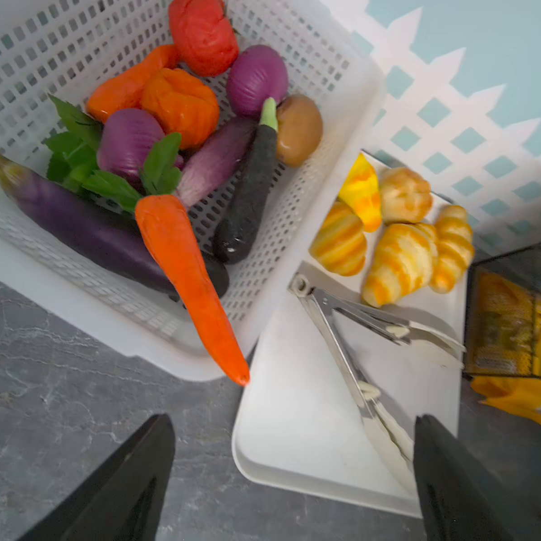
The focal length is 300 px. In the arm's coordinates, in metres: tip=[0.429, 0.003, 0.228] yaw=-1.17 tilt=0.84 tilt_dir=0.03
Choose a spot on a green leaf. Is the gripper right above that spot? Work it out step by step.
Green leaf: at (83, 125)
Where the gripper would land: (201, 387)
Offset right in the picture ≈ -0.119 m
Offset up in the picture ≈ 0.200 m
Picture right, in the arm's axes = (cos(yaw), sin(yaw)) = (cos(-1.17), sin(-1.17)) = (0.390, -0.921)
Picture up, in the arm's axes = (-sin(yaw), cos(yaw)) = (0.921, 0.390)
Move = offset right × picture right + offset up × picture up = -0.119 × (0.390, -0.921) + 0.200 × (0.921, 0.390) = (0.138, 0.188) m
Target = tip + move = (0.429, 0.003) + (0.138, 0.188) = (0.567, 0.191) m
Distance to move = √(0.138² + 0.188²) = 0.233 m
Lined up (within 0.02 m)? 0.233 ≥ 0.02, so no
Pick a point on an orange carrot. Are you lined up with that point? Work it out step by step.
Orange carrot: at (161, 211)
Where the gripper would land: (201, 387)
Offset right in the picture ≈ -0.049 m
Offset up in the picture ≈ 0.117 m
Picture right, in the arm's axes = (cos(yaw), sin(yaw)) = (cos(-1.17), sin(-1.17)) = (0.390, -0.921)
Picture up, in the arm's axes = (-sin(yaw), cos(yaw)) = (0.921, 0.390)
Move = offset right × picture right + offset up × picture up = -0.049 × (0.390, -0.921) + 0.117 × (0.921, 0.390) = (0.089, 0.091) m
Target = tip + move = (0.429, 0.003) + (0.089, 0.091) = (0.518, 0.094) m
Distance to move = √(0.089² + 0.091²) = 0.127 m
Lined up (within 0.02 m)? 0.127 ≥ 0.02, so no
